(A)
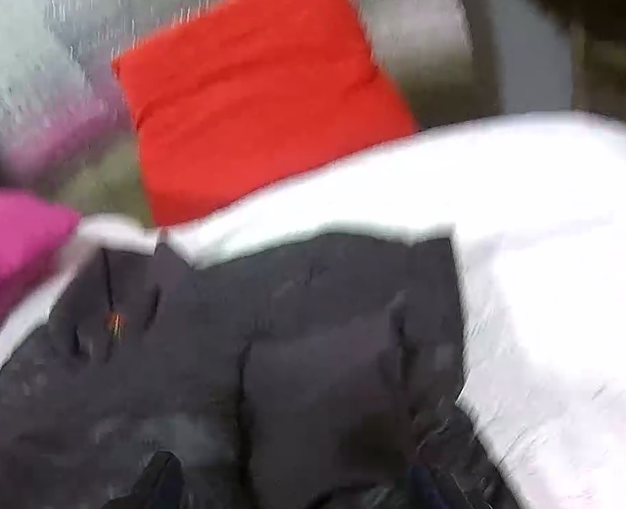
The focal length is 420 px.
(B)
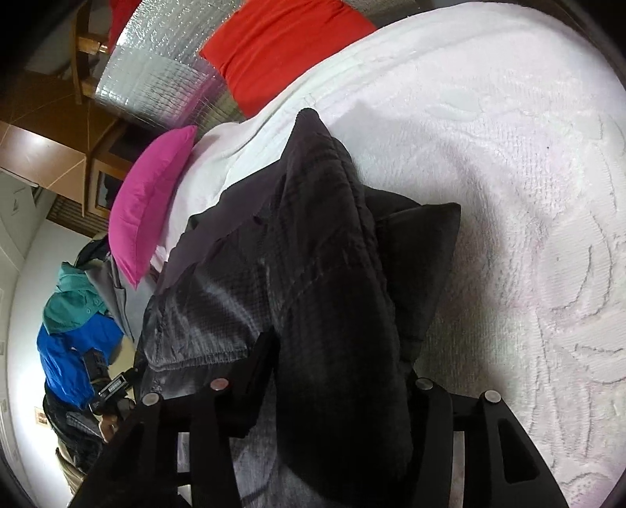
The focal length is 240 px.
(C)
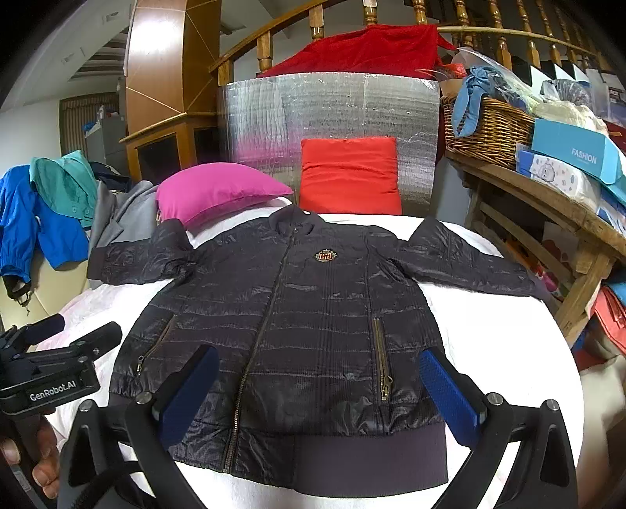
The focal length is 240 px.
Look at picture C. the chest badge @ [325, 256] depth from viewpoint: 50.0 cm
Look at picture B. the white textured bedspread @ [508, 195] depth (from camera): 9.5 cm
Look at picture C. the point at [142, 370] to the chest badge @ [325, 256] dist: 39.7 cm
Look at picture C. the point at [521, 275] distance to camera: 42.1 cm
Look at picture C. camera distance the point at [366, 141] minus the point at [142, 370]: 63.4 cm
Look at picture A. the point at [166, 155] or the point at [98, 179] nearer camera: the point at [166, 155]
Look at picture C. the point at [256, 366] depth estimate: 28.9 cm
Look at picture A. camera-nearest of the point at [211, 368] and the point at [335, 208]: the point at [211, 368]
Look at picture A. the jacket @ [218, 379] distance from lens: 23.0 cm
